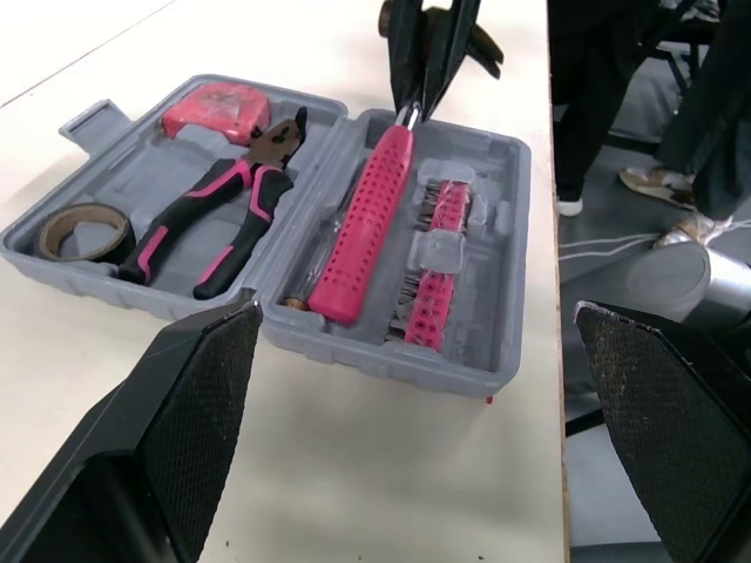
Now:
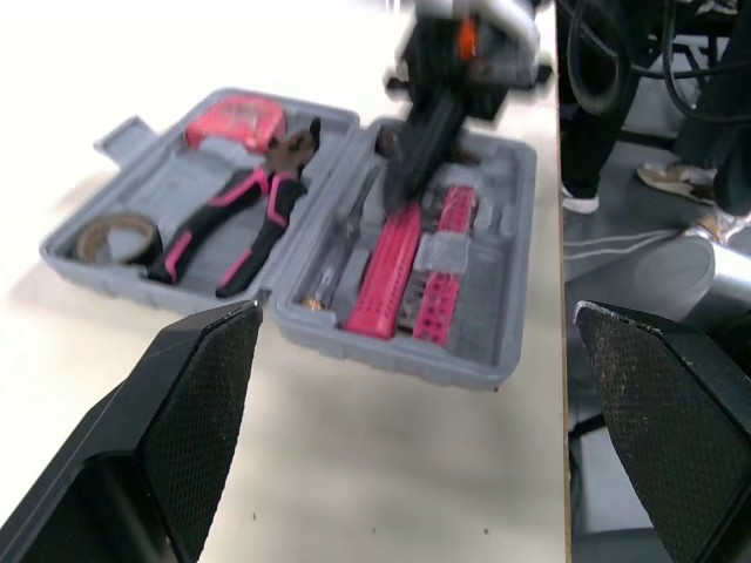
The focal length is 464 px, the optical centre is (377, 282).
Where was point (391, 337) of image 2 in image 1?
[383, 341]
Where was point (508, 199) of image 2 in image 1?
[503, 196]
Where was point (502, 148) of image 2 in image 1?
[495, 143]
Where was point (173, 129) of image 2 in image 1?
[147, 116]
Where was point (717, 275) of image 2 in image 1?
[712, 280]
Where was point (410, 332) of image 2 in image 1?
[402, 335]
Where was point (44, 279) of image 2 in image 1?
[2, 275]
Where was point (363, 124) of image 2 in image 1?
[351, 116]
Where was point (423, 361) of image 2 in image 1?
[416, 367]
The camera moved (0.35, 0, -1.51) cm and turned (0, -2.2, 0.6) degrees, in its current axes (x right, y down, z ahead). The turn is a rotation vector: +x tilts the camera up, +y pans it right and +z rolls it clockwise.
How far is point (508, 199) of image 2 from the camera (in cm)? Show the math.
Same point in image 1: (503, 196)
Lens distortion: small
With the camera's turn undone = (503, 196) rotated by (0, 2.2, -0.6) degrees = (521, 194)
Shift in x = 521 - 508 = 13 px
Pixels from centre = 521 - 377 = 144 px
Depth = (focal length * move right - pixels from centre * move ahead) / shift = (464 * 0.35 - 144 * (-1.51)) / 13 = (162.4 - (-217.44)) / 13 = 379.84 / 13 = 29.2 cm
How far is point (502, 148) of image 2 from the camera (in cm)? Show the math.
Same point in image 1: (495, 143)
Lens distortion: small
With the camera's turn undone = (495, 143) rotated by (0, 2.2, -0.6) degrees = (513, 140)
Shift in x = 513 - 502 = 11 px
Pixels from centre = 513 - 377 = 136 px
Depth = (focal length * move right - pixels from centre * move ahead) / shift = (464 * 0.35 - 136 * (-1.51)) / 11 = (162.4 - (-205.36)) / 11 = 367.76 / 11 = 33.4 cm
